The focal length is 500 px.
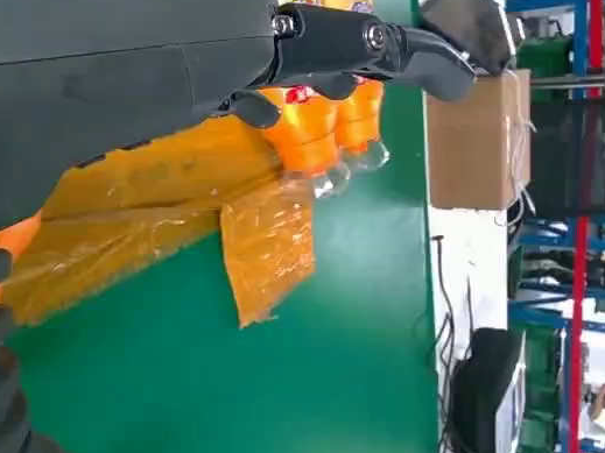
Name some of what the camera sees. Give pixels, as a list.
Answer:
- sheet [138,227]

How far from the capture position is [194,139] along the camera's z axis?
39.8cm

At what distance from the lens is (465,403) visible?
982mm

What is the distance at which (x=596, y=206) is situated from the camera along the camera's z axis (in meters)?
1.85

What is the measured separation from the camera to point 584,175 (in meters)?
1.85

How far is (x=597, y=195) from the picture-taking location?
184.6 cm

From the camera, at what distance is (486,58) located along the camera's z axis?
28.21 inches

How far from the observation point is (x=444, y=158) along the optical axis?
0.80 metres
